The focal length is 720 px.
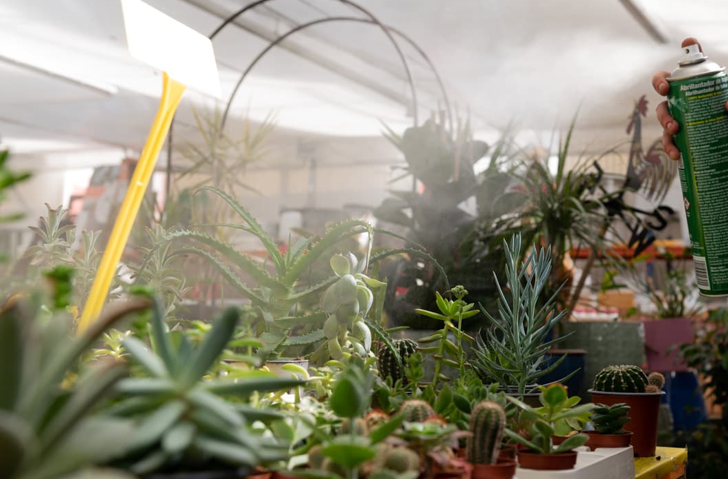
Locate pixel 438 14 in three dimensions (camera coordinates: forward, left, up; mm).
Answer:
(5227, -545, 1640)

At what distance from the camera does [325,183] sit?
973 cm

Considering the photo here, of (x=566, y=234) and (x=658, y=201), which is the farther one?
(x=658, y=201)

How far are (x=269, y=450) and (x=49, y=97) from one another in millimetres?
7645

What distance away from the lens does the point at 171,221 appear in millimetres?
1886

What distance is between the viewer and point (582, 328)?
5.98 feet

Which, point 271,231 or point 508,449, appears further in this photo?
point 271,231

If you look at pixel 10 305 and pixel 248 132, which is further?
pixel 248 132

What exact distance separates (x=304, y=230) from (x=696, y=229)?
1180mm

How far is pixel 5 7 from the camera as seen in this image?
16.6ft

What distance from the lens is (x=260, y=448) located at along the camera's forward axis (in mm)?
461

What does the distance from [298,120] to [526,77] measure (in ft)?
10.7

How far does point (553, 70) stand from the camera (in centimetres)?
568

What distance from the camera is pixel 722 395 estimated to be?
2950mm

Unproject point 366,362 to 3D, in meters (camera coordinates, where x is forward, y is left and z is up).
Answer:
(0.79, 0.00, -0.13)

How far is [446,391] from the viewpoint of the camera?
73cm

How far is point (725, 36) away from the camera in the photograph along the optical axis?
5.43 metres

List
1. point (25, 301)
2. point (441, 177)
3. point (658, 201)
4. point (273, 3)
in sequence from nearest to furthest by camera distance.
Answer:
point (25, 301) → point (441, 177) → point (658, 201) → point (273, 3)

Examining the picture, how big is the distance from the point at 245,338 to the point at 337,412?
5.2 inches

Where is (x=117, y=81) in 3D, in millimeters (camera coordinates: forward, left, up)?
(6819, 2334, 1502)

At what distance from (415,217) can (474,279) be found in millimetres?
451

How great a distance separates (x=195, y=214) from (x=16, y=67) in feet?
16.5

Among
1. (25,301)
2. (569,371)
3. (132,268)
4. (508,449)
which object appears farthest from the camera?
(569,371)
